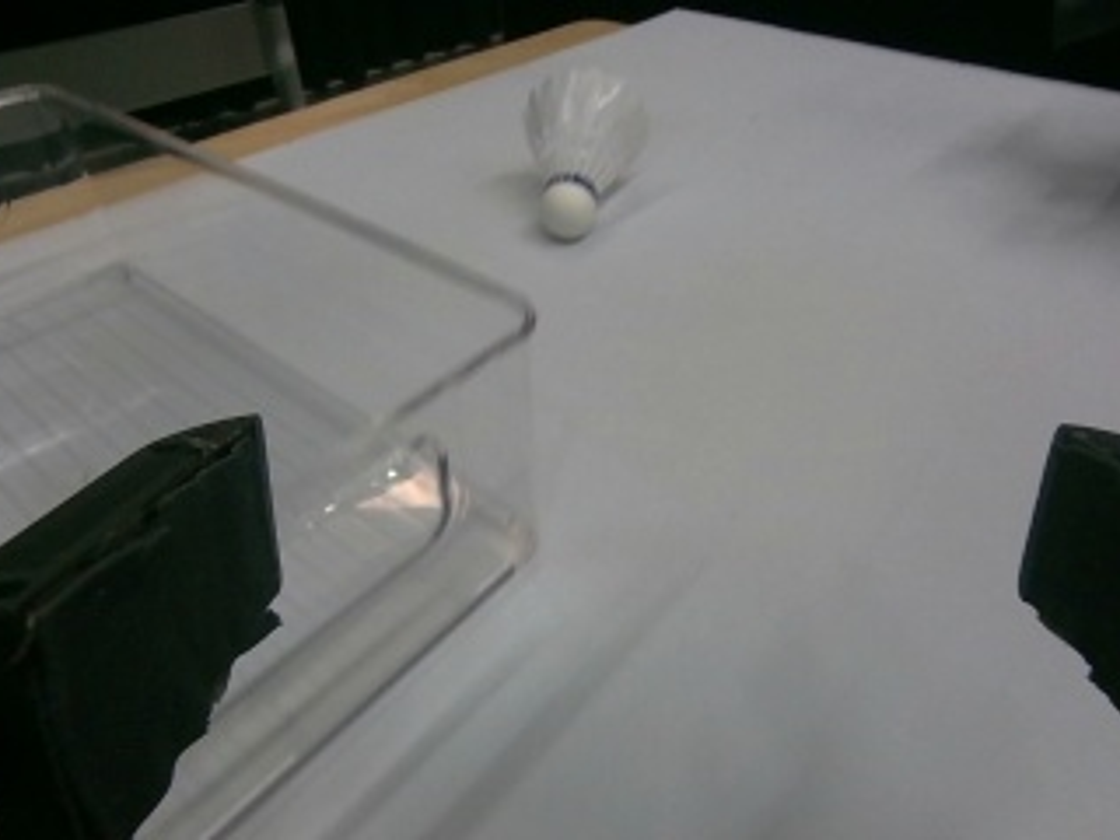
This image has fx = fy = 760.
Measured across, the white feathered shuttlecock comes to 2 inches.
